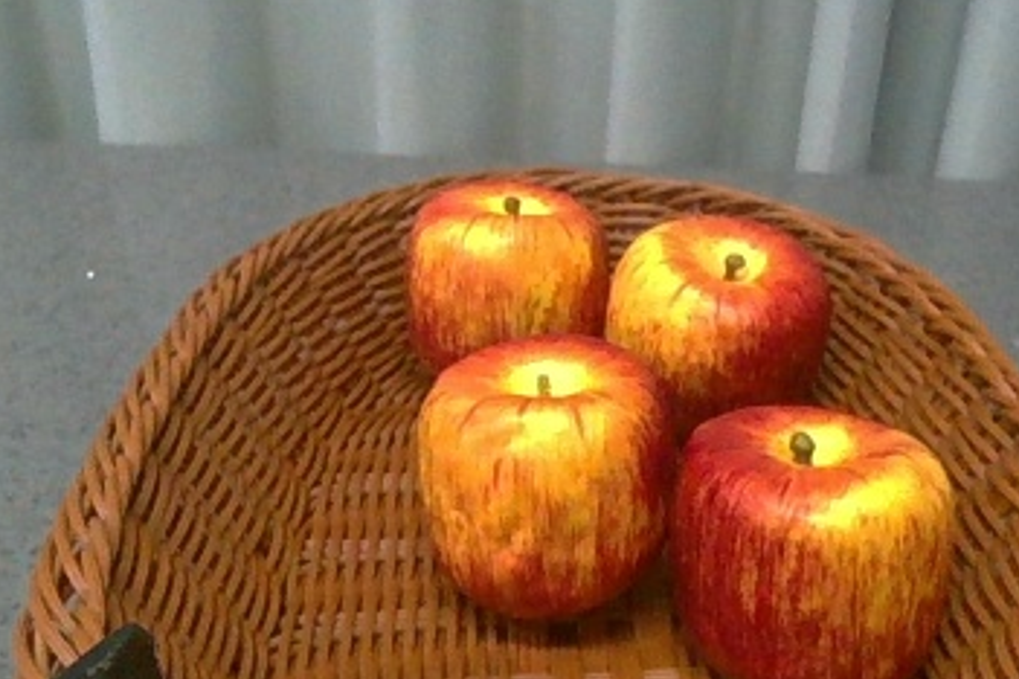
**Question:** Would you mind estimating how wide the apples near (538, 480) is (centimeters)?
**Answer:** My estimate is 6.5 cm.

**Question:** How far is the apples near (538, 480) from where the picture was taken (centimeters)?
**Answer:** The apples near (538, 480) sits about 27.2 cm away.

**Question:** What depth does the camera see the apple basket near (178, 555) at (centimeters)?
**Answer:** 27.3 cm or so.

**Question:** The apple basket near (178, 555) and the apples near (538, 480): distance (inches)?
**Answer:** They're about 3.4 in apart.

